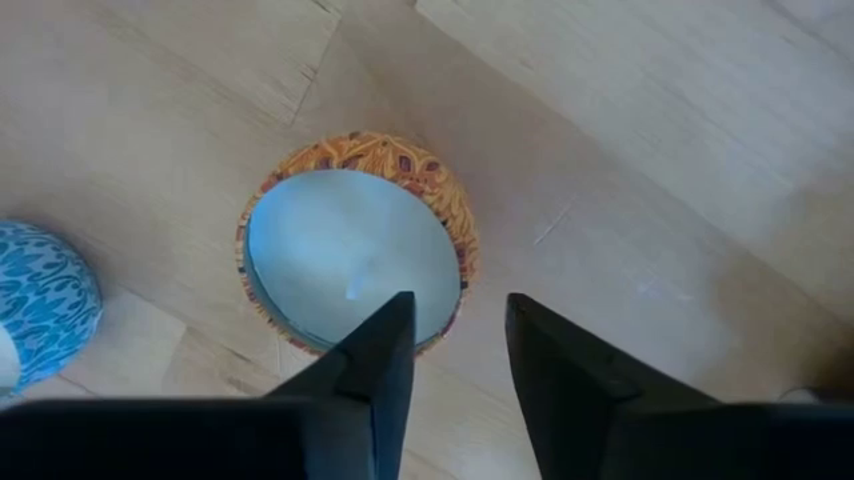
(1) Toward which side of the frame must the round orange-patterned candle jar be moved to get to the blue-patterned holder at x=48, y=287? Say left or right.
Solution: Left
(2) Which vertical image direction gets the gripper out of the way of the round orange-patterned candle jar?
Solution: Down
